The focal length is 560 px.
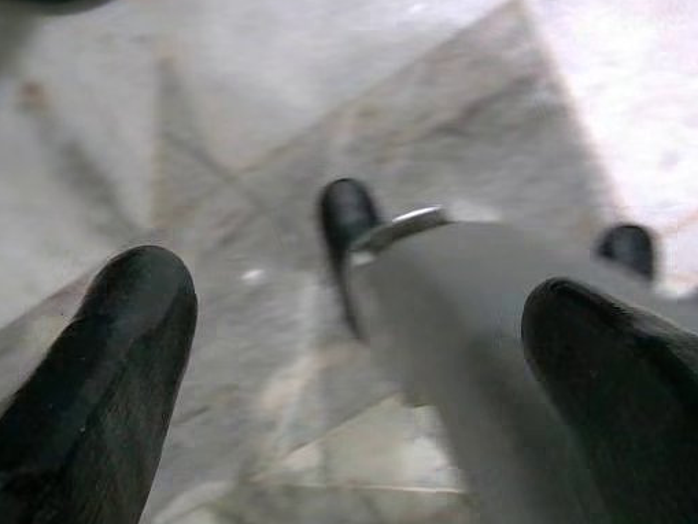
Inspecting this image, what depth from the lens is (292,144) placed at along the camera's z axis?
59.3 centimetres

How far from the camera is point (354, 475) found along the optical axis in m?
0.654

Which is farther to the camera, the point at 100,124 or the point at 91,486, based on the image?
the point at 100,124

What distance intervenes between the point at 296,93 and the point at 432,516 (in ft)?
1.685

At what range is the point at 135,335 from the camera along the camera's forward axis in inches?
2.84

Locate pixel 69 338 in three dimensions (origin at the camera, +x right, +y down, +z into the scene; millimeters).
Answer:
(-36, 10, 69)

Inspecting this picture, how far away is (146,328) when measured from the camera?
75mm

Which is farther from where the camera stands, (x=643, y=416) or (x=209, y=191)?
(x=209, y=191)

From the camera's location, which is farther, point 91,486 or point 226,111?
point 226,111

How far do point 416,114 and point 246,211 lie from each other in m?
0.209

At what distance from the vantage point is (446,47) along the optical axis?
0.588 meters

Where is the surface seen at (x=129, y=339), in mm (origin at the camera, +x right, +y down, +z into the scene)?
(-28, 10, 71)

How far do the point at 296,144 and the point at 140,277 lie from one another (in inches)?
20.59

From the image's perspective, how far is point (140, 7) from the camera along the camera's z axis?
56.3 centimetres

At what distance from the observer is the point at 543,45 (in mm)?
593

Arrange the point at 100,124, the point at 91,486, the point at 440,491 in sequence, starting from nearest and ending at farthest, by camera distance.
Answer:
1. the point at 91,486
2. the point at 100,124
3. the point at 440,491

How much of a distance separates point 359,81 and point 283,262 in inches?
8.23

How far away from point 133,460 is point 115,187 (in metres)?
0.576

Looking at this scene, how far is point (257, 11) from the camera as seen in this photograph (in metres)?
0.570

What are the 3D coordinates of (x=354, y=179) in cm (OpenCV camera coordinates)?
(0.6, -8.9, 60.2)

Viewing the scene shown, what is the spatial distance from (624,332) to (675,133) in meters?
0.636

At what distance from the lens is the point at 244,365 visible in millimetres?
628

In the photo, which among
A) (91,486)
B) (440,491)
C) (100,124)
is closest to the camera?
(91,486)
